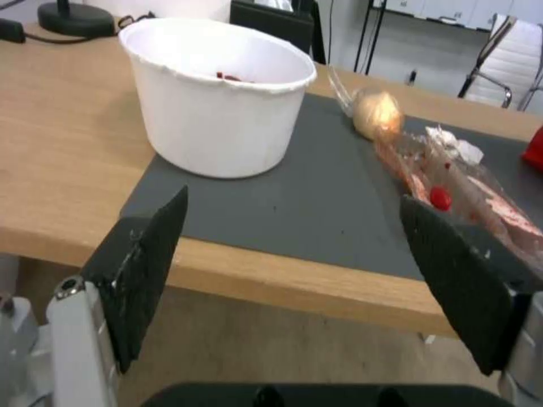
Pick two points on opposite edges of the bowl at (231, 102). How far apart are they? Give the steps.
Real span ≈ 18.2 cm
Opposite edges: (134, 79), (296, 119)
Span in the image = √((296 − 134)² + (119 − 79)²) = 167 px
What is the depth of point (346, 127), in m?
0.492
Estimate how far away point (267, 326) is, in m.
1.098
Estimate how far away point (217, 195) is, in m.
0.301
